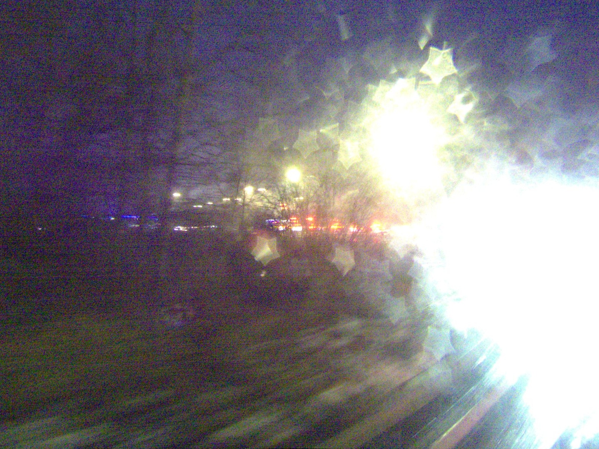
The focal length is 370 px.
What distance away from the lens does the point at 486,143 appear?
7373 millimetres

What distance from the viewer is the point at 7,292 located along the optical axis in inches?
179

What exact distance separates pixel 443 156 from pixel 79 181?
6694 millimetres

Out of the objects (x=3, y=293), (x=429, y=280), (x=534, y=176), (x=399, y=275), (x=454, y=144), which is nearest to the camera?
(x=3, y=293)

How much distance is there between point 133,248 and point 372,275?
12.9 feet

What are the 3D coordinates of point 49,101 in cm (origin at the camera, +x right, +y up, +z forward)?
(-280, 133, 416)

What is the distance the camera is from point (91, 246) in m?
5.46

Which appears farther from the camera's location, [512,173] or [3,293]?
[512,173]

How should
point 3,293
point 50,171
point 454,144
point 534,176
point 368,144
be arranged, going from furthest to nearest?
1. point 534,176
2. point 368,144
3. point 454,144
4. point 50,171
5. point 3,293

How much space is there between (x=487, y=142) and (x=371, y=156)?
5.12m

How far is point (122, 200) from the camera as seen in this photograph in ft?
18.0

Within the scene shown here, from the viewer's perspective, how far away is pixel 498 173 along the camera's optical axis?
176 ft

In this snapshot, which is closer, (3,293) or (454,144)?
(3,293)

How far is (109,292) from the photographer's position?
11.7 metres

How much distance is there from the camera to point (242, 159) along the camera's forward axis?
26.9 feet

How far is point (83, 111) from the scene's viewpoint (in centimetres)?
518

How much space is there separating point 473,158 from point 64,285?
7.33m

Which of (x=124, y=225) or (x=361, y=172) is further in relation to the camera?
(x=361, y=172)

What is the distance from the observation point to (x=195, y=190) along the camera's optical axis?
301 inches

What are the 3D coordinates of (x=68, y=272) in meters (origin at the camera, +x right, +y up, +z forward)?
(-2.90, -0.59, 4.68)

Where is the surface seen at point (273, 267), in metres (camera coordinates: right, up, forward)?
(-0.45, -0.72, 6.47)

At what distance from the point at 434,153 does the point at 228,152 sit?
168 inches

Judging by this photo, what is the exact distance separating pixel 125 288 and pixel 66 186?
3.80 m
